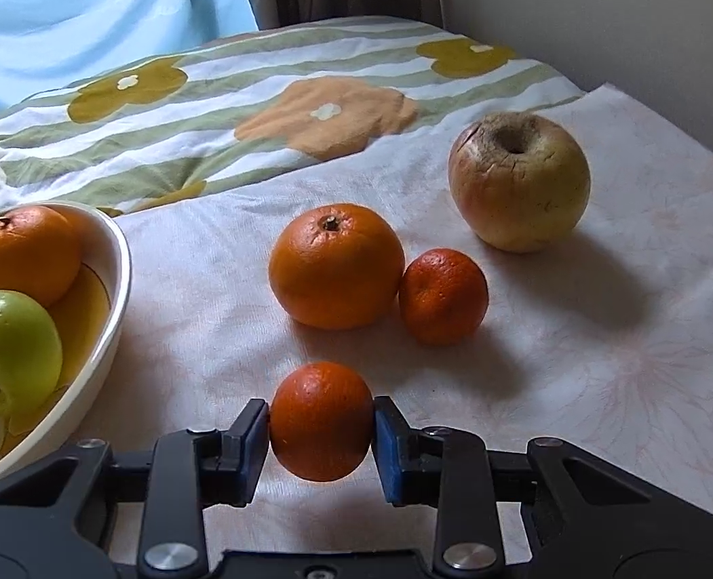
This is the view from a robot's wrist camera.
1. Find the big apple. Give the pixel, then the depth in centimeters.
(520, 190), 21.9 cm
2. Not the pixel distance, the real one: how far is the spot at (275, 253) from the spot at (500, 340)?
About 10.4 cm apart.
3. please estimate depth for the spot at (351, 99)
The depth is 80.4 cm.
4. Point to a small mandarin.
(321, 420)
